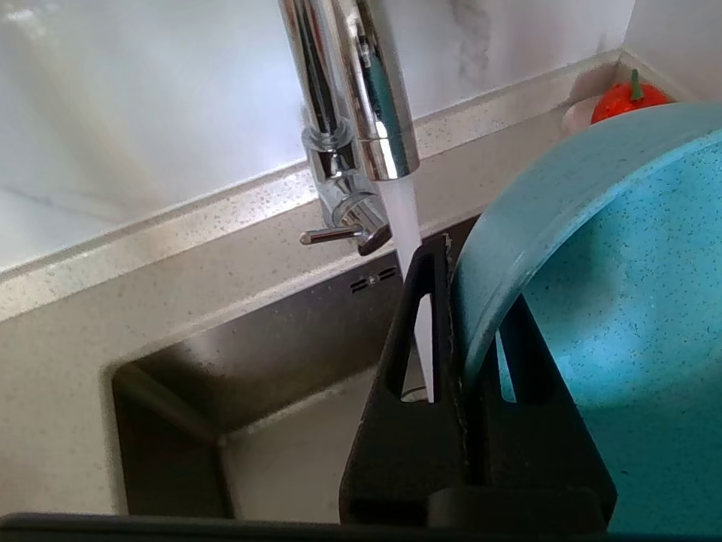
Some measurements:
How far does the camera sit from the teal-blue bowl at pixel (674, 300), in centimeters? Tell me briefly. Roughly 14.4 cm from the viewpoint.
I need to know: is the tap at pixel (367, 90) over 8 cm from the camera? yes
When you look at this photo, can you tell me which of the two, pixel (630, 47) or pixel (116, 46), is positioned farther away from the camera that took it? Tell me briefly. Pixel (630, 47) is farther.
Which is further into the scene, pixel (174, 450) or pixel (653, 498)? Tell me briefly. Pixel (174, 450) is the farther one.
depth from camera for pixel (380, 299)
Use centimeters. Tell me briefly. Roughly 53.3 cm.
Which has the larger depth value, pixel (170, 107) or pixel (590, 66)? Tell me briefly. My answer is pixel (590, 66).
